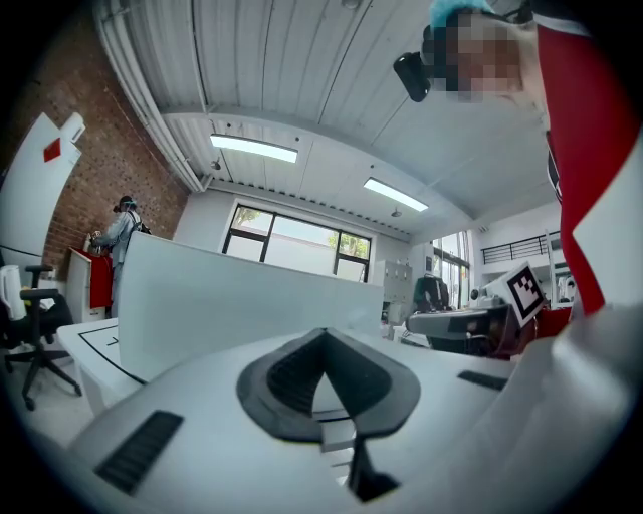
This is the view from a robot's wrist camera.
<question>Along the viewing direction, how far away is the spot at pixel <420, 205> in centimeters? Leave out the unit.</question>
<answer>210</answer>
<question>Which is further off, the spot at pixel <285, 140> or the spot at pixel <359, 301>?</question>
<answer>spot at pixel <285, 140></answer>
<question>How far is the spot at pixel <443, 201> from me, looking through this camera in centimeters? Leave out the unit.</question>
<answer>206</answer>
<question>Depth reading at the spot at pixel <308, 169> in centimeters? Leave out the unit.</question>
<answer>231</answer>
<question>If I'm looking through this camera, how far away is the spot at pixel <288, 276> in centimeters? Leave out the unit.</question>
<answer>21</answer>
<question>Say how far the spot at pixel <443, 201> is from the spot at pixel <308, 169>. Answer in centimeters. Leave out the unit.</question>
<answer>233</answer>
